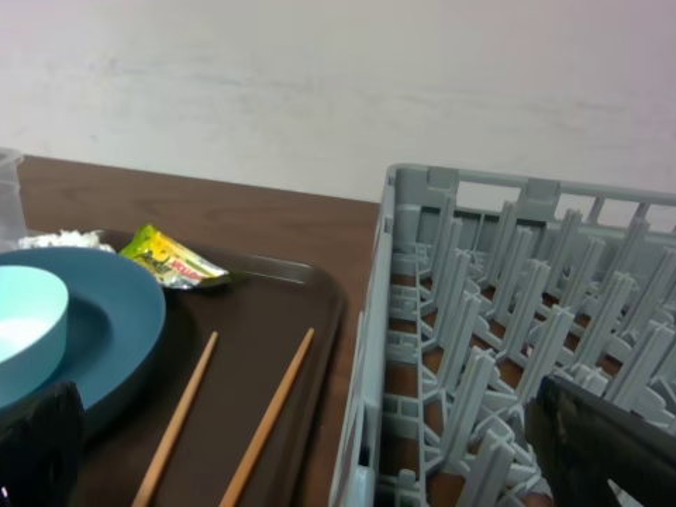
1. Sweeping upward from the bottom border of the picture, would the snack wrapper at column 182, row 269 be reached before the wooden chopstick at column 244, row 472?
No
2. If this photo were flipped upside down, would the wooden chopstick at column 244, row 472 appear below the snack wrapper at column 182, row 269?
No
